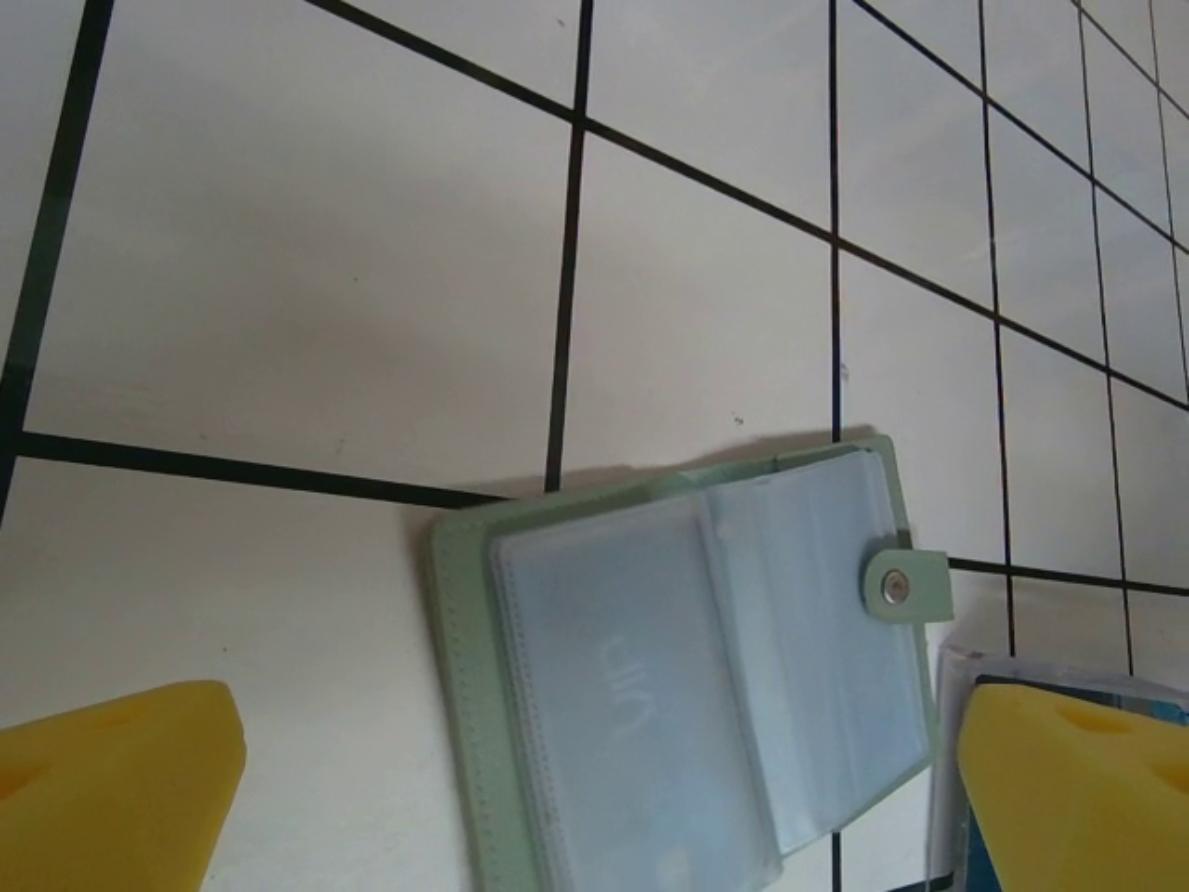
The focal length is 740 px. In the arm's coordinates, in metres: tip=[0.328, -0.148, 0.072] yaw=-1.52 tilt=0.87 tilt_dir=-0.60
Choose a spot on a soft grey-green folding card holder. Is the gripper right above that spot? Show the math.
Soft grey-green folding card holder: at (688, 688)
Going straight down, the gripper lands at: (416, 674)
Gap right in the picture ≈ 0.062 m
Gap up in the picture ≈ -0.005 m
Picture right, in the arm's axes = (cos(yaw), sin(yaw)) = (cos(-1.52), sin(-1.52)) = (0.051, -0.999)
Picture up, in the arm's axes = (-sin(yaw), cos(yaw)) = (0.999, 0.051)
Move = gap right × picture right + gap up × picture up = 0.062 × (0.051, -0.999) + (-0.005) × (0.999, 0.051) = (-0.002, -0.062) m
Goal = tip + move = (0.328, -0.148) + (-0.002, -0.062) = (0.326, -0.210) m
Length of the move = √((-0.002)² + (-0.062)²) = 0.062 m
Lined up (within 0.02 m)? 0.062 ≥ 0.02, so no
